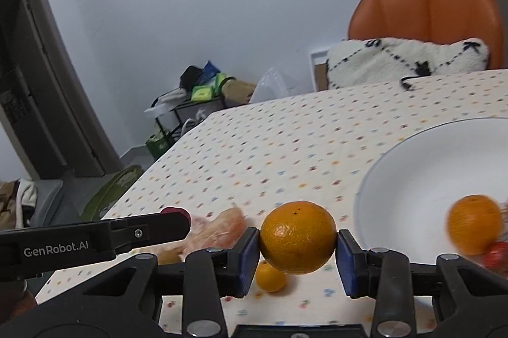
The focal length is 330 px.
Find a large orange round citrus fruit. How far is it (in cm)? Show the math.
Pixel: (299, 232)
Opposite edges: (298, 201), (298, 274)
Span in the image = 274 − 201 = 73 px
Physical span ≈ 3.1 cm
Distance from the camera = focal length × physical span ÷ span in the image = 330 × 3.1 ÷ 73 = 14.0 cm
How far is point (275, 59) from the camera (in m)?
1.859
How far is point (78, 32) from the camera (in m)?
2.123
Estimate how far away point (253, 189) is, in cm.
36.3
